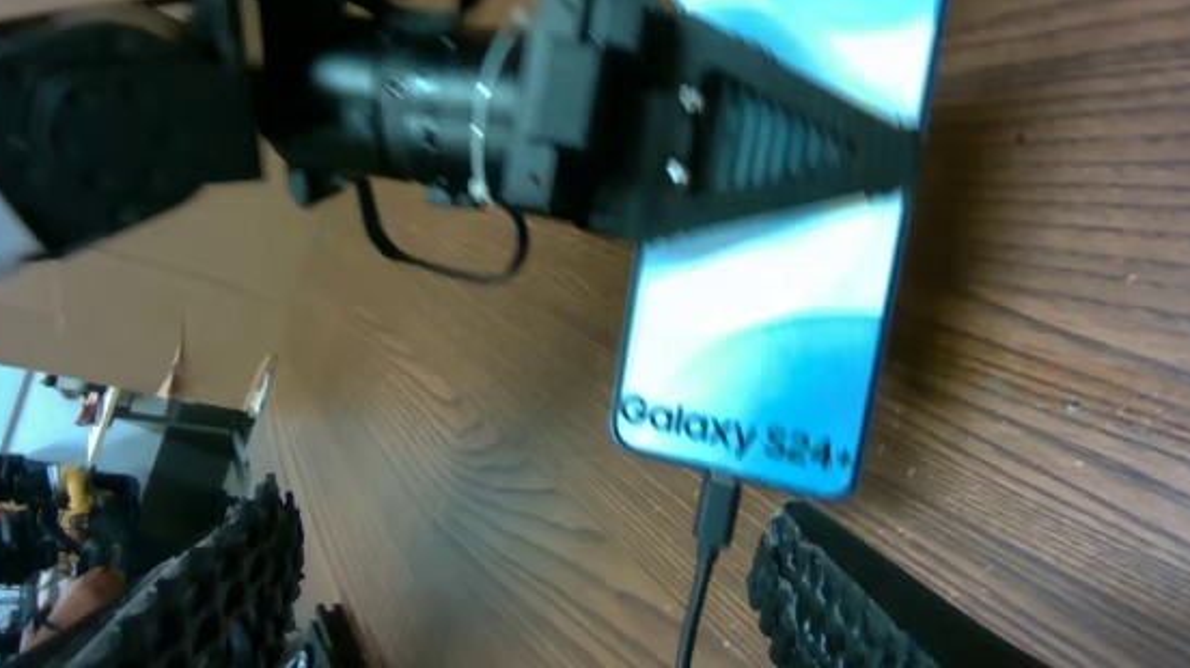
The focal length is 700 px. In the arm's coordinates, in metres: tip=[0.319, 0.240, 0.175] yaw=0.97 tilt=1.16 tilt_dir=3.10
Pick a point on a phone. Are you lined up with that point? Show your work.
Phone: pixel (762, 291)
Going straight down, the gripper lands at: (1040, 585)
Gap right in the image ≈ -0.027 m
Gap up in the image ≈ 0.078 m
Image right, in the arm's axes = (cos(yaw), sin(yaw)) = (cos(0.97), sin(0.97)) = (0.565, 0.825)
Image up, in the arm's axes = (-sin(yaw), cos(yaw)) = (-0.825, 0.565)
Move = gap right * image right + gap up * image up = -0.027 * (0.565, 0.825) + 0.078 * (-0.825, 0.565) = (-0.080, 0.022) m
Goal = tip + move = (0.319, 0.240) + (-0.080, 0.022) = (0.239, 0.262) m
Distance to move = sqrt((-0.080)^2 + 0.022^2) = 0.083 m
Lined up (within 0.02 m)? 0.083 >= 0.02, so no
